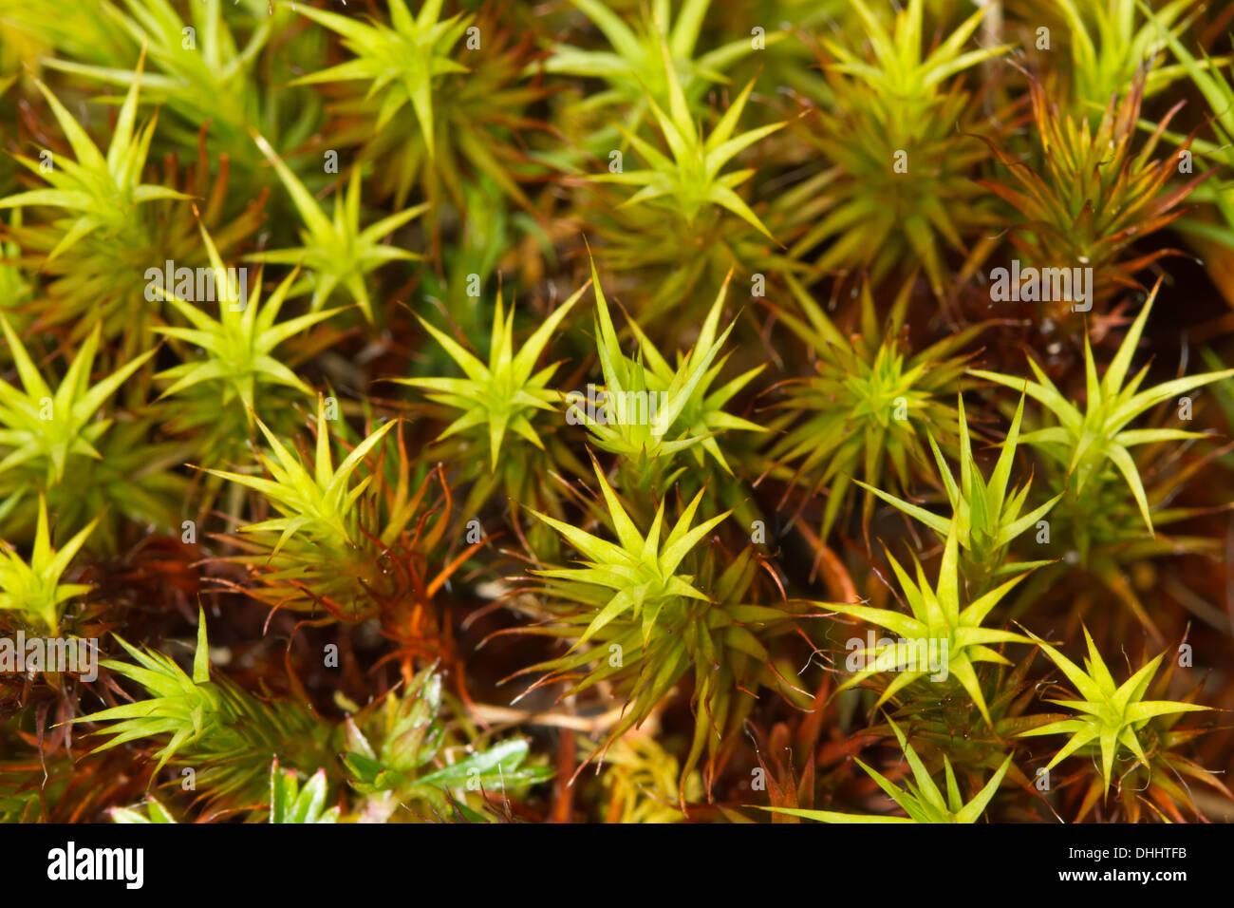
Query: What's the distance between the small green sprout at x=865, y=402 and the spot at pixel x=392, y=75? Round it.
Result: 4 cm
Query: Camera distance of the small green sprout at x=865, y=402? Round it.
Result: 8 cm
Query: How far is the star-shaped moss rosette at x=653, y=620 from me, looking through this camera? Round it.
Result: 8 cm
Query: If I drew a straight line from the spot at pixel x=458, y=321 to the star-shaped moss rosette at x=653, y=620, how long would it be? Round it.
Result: 3 cm
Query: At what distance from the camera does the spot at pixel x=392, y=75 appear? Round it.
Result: 9 cm
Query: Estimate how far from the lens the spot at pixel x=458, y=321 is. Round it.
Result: 9 cm
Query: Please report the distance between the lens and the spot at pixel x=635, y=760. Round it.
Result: 9 cm
